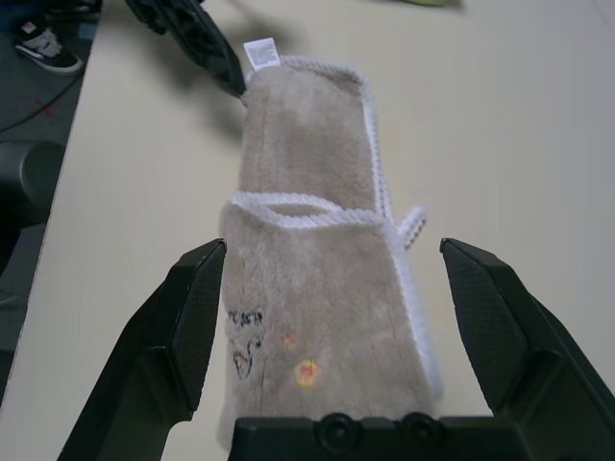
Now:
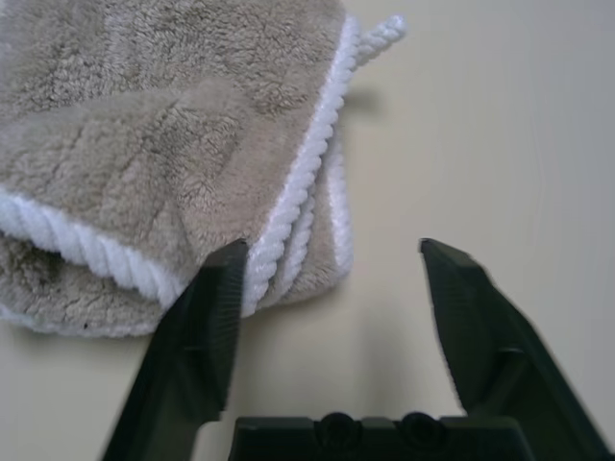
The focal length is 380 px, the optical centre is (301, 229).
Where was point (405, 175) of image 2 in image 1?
[473, 195]
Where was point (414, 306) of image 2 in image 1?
hidden
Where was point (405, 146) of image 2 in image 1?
[472, 175]
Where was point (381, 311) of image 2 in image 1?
hidden
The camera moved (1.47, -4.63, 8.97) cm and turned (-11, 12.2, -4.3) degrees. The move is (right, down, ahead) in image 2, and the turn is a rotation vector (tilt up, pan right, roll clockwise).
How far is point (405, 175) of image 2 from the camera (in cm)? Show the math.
In image 1: (473, 195)
Lens distortion: small
Corrected for the turn = (473, 195) rotated by (11, -12.2, 4.3) degrees = (391, 134)
Parallax in y = 134 − 175 = -41 px
Pixels from centre = 134 − 229 = -95 px
Depth = (focal length × move down − pixels from centre × move ahead) ÷ parallax = (380 × (-4.63) − (-95) × 8.97) ÷ (-41) = (-1759.4 − (-852.15)) ÷ (-41) = -907.25 ÷ (-41) = 22.1 cm
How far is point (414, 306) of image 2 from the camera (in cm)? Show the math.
In image 1: hidden, so can't triangulate
Depth by eye ≈ 20.2 cm
